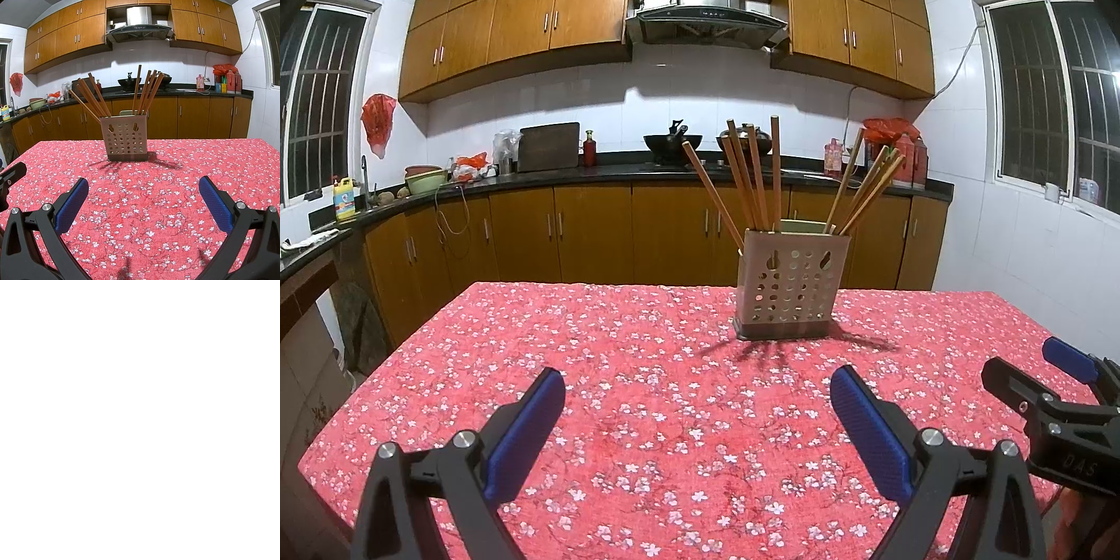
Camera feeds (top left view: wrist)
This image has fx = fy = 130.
Input: Please verify whether the lens is less than 0.3 m from the perforated utensil holder near (125, 138).
(1) No
(2) Yes
Output: 1
Input: Please verify whether the lens is less than 0.4 m from the spot at pixel (179, 241).
(1) Yes
(2) No
Output: 1
Input: Please verify whether the lens is less than 0.1 m from the spot at pixel (78, 226).
(1) No
(2) Yes
Output: 1
Input: Please verify whether the lens is less than 0.5 m from the red flowered worktop near (220, 163).
(1) Yes
(2) No
Output: 1
Input: Please verify whether the lens is less than 0.7 m from the spot at pixel (205, 70).
(1) No
(2) Yes
Output: 1
Input: Please verify whether the lens is less than 1 m from the spot at pixel (104, 79).
(1) Yes
(2) No
Output: 2
Input: distance camera the spot at pixel (163, 178)
(1) 0.32 m
(2) 0.16 m
Output: 1
Input: How far does the perforated utensil holder near (125, 138) sit from the red flowered worktop near (220, 163)?
(1) 0.30 m
(2) 0.46 m
(3) 0.12 m
(4) 0.19 m
Output: 1
